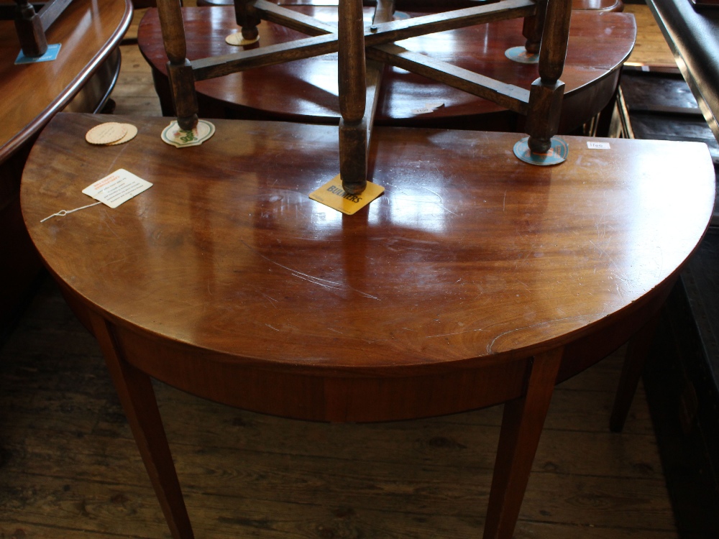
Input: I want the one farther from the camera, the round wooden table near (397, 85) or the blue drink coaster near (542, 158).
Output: the round wooden table
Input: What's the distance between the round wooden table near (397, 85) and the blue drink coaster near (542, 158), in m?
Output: 0.46 m
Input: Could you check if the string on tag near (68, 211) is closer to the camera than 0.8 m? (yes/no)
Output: no
